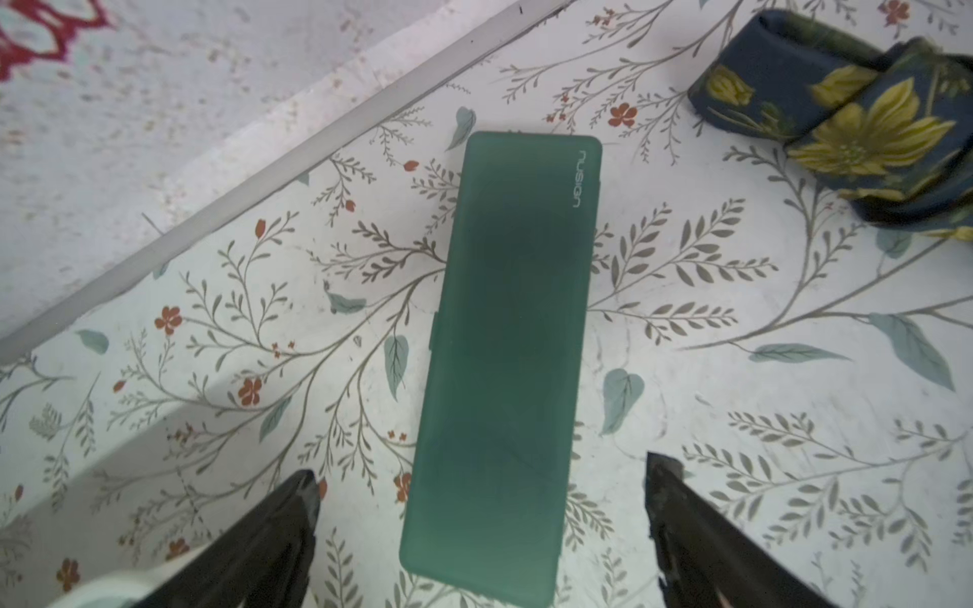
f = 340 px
Q1. Which way across the photo must the green case at (488, 492) be dragged so that it reaches the blue floral cloth strip? Answer right or left.
A1. right

Q2. If the blue floral cloth strip were slid to the green case at (488, 492), which way would it move in the image, down or up?
A2. down

